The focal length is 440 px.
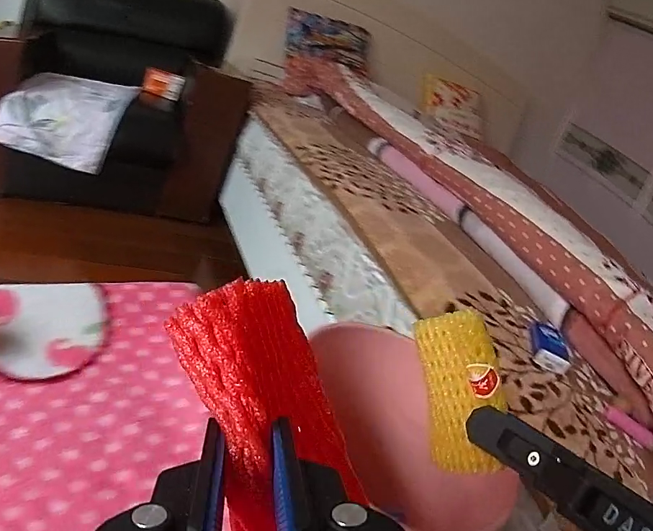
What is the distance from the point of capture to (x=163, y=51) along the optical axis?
153.7cm

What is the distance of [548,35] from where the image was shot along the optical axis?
231.3 cm

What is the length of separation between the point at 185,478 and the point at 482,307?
0.622 meters

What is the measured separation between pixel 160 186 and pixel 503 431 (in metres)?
1.401

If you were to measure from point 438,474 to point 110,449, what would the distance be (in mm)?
326

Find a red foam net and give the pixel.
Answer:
(248,380)

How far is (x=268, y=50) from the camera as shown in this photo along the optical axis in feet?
5.902

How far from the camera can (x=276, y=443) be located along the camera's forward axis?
10.2 cm

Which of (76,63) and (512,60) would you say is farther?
(512,60)

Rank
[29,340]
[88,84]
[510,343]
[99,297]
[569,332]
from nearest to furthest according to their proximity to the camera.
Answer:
1. [29,340]
2. [99,297]
3. [510,343]
4. [569,332]
5. [88,84]

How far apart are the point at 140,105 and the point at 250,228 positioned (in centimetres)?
56.6

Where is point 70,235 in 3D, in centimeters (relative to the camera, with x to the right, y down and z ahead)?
(-77.5, -11.0, 119.7)

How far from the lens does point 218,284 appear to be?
4.295 feet

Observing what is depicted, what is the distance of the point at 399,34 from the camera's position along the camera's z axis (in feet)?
6.486

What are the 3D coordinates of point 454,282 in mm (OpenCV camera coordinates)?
(202, 23, 680)

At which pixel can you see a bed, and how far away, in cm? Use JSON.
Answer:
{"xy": [370, 236], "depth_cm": 77.9}

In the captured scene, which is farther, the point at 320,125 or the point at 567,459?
the point at 320,125

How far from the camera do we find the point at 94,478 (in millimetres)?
209

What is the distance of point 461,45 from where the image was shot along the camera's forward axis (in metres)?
2.139
